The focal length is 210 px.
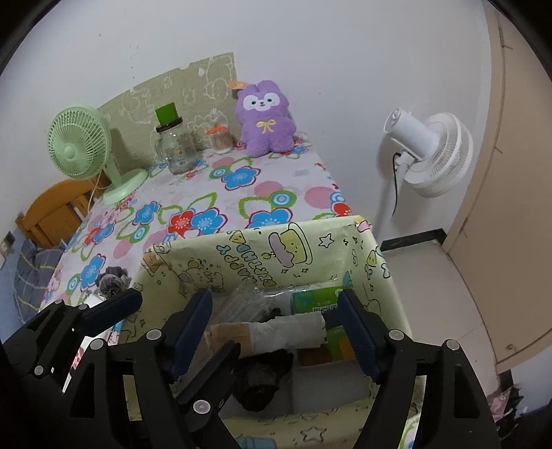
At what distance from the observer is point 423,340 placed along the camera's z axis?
0.72m

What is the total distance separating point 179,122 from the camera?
1.383 ft

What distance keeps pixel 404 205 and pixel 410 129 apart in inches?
20.24

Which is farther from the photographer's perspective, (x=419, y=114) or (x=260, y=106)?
(x=419, y=114)

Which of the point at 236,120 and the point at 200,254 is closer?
the point at 200,254

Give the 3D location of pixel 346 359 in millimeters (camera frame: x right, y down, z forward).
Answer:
(59, 99, 146)

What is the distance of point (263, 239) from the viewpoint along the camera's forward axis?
169 mm

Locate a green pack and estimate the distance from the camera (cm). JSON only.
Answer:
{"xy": [314, 301], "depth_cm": 18.6}

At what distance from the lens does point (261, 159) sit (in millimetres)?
478

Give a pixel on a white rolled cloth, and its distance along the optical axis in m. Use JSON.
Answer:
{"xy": [290, 332], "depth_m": 0.143}

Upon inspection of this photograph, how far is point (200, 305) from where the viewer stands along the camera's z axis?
98 mm

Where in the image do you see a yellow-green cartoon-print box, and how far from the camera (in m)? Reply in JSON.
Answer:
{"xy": [276, 242], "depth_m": 0.171}

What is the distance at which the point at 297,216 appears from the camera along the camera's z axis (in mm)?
318

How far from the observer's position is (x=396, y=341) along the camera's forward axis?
66 millimetres

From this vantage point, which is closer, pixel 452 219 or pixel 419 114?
pixel 419 114

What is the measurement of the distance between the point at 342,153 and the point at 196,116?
0.48 meters

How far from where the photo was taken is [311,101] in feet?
1.72

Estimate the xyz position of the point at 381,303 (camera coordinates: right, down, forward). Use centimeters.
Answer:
(7.0, 4.3, 12.1)

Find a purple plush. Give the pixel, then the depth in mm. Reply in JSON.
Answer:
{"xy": [266, 117], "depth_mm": 444}

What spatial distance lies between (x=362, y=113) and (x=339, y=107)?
83 mm

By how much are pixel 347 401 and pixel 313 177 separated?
363 mm
